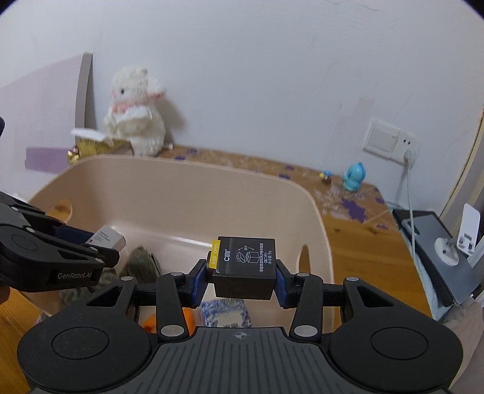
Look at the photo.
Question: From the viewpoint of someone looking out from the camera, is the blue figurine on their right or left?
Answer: right

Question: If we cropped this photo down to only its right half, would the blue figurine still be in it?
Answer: yes

